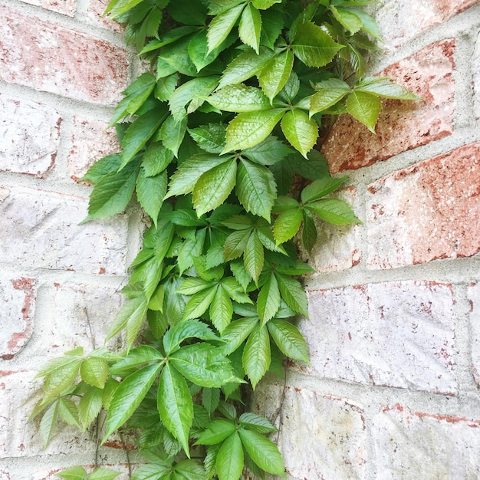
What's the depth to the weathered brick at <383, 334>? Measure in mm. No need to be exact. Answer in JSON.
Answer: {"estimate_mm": 692}
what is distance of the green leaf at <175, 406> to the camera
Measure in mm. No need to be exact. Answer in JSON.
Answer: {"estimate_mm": 714}
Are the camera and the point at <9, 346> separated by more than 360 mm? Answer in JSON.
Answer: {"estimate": true}
